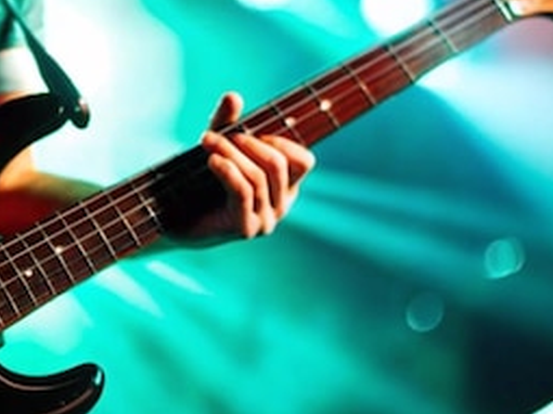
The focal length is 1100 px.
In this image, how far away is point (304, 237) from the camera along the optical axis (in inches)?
232

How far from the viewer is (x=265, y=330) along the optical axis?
569 cm

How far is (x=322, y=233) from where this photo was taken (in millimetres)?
5971

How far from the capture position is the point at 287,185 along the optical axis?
7.32ft

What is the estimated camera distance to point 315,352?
592cm

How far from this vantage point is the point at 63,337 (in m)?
4.47

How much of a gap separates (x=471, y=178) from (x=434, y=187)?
290 mm

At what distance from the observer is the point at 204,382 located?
535 centimetres

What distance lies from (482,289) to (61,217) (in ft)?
15.7

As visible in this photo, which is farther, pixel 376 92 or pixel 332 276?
pixel 332 276

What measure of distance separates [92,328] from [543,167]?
10.6 feet

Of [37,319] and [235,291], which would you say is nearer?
[37,319]

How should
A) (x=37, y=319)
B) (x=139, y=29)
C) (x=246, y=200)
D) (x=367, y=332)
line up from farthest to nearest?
(x=367, y=332)
(x=139, y=29)
(x=37, y=319)
(x=246, y=200)

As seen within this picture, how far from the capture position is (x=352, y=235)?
610 cm

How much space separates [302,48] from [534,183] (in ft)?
5.92

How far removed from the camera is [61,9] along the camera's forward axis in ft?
16.0

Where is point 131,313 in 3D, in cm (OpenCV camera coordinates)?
(-65, 47, 488)

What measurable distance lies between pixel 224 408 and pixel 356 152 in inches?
61.3

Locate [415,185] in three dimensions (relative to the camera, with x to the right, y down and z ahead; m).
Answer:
(0.77, -0.12, 6.23)

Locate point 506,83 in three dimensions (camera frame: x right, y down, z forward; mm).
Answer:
(1336, -725, 6572)

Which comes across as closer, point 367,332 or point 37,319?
point 37,319

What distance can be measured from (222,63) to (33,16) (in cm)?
289

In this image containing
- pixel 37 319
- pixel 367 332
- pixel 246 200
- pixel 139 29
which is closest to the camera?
pixel 246 200
